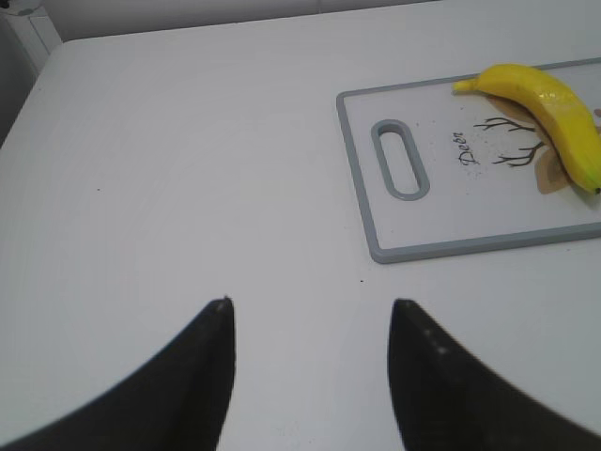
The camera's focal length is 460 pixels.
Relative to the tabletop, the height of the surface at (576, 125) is 0.037 m.
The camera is 0.337 m above the tabletop.
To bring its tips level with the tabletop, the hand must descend 0.223 m.
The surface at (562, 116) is 0.035 m above the tabletop.
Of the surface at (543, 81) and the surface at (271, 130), the surface at (271, 130) is lower.
